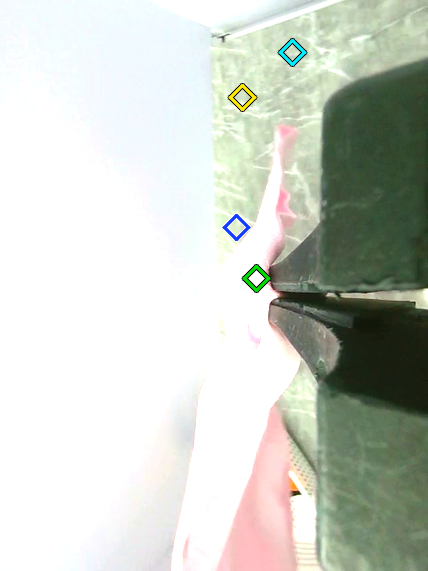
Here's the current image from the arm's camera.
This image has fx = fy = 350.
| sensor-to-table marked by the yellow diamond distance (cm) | 69.0 |
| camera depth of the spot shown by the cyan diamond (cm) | 60.9 |
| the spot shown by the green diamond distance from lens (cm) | 11.9 |
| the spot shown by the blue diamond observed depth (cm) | 76.9 |
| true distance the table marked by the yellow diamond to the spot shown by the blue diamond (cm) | 26.0 |
